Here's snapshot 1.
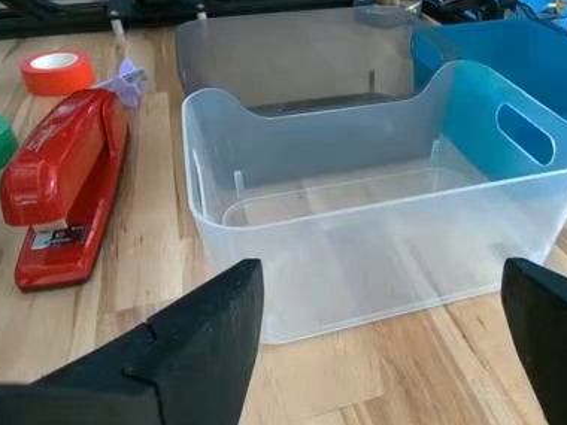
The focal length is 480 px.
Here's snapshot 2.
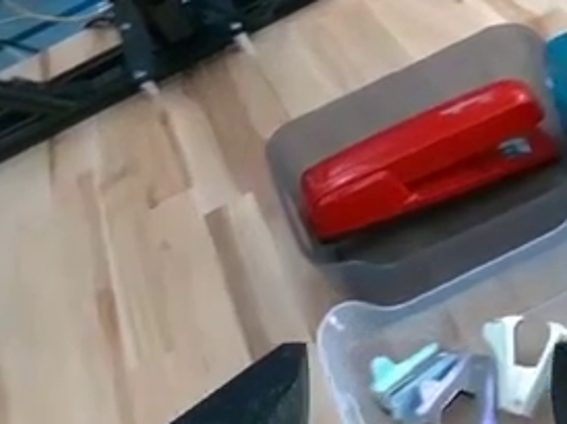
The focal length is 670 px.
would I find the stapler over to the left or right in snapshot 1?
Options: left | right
left

